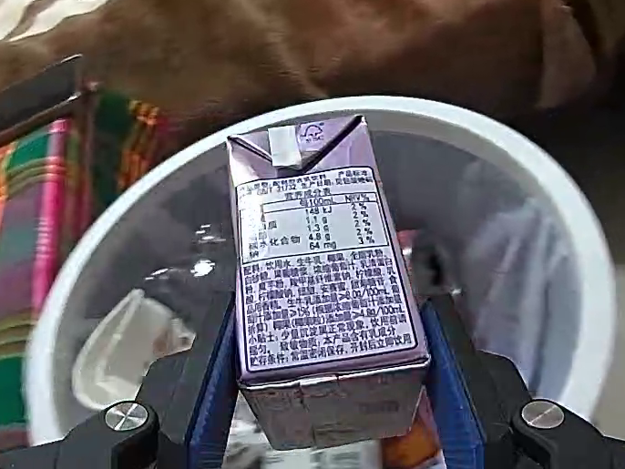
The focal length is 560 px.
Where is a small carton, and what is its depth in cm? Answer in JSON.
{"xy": [331, 338], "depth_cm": 10.3}
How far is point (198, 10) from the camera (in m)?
0.61
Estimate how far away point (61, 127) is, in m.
0.38
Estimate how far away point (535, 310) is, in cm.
24.5
